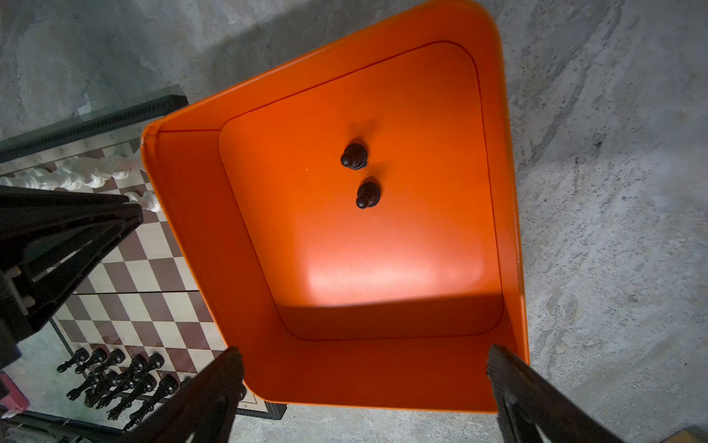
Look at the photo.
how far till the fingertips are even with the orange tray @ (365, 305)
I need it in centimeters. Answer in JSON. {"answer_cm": 8.7}
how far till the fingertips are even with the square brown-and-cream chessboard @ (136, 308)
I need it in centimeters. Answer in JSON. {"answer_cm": 12.8}
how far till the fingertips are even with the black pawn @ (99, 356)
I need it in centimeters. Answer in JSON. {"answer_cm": 13.2}
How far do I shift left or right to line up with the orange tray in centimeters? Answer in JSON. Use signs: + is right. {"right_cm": 0.3}
